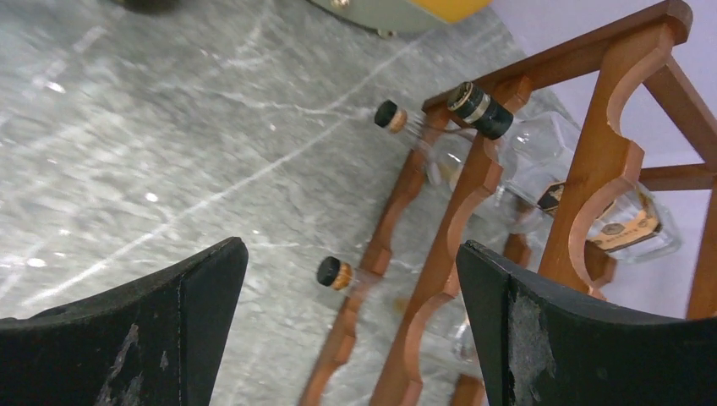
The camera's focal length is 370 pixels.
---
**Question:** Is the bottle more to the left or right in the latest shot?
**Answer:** Right

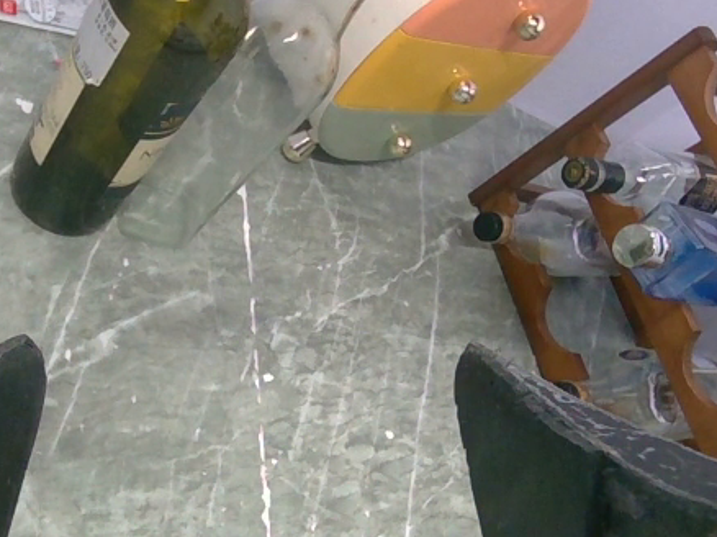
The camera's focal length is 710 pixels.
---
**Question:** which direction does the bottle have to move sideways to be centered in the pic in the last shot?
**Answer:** Right

